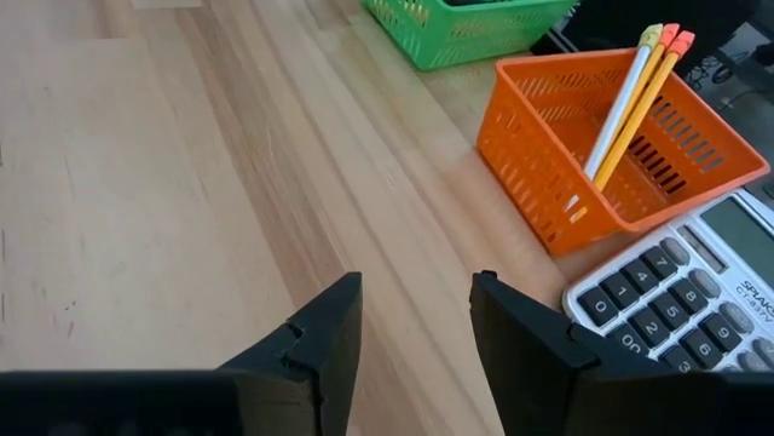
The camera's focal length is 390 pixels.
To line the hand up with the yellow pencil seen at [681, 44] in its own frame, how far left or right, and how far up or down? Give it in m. 0.191 m to the right, 0.074 m up
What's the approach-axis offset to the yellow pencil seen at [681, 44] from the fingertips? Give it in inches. 7.6 in
